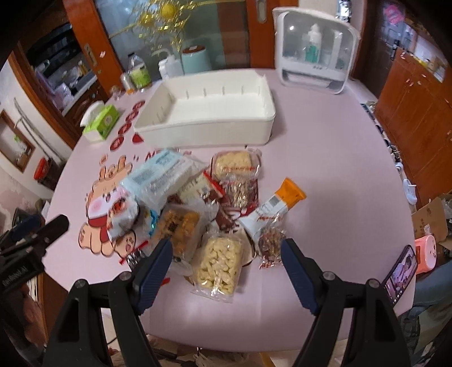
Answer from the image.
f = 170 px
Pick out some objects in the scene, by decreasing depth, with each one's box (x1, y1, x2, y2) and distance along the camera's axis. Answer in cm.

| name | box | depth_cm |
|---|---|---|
| plastic bottle with green label | [129, 53, 151, 89] | 51.2 |
| teal canister | [181, 45, 212, 74] | 47.6 |
| white plastic bin | [134, 69, 275, 148] | 45.2 |
| green tissue box | [81, 102, 119, 142] | 43.5 |
| clear plastic snack package | [210, 149, 261, 181] | 32.1 |
| clear plastic snack package | [121, 149, 207, 213] | 31.3 |
| clear plastic snack package | [220, 175, 258, 215] | 29.7 |
| clear plastic snack package | [106, 190, 139, 241] | 28.4 |
| clear plastic snack package | [149, 202, 212, 275] | 26.2 |
| clear plastic snack package | [257, 214, 286, 268] | 26.0 |
| clear plastic snack package | [193, 233, 244, 303] | 22.8 |

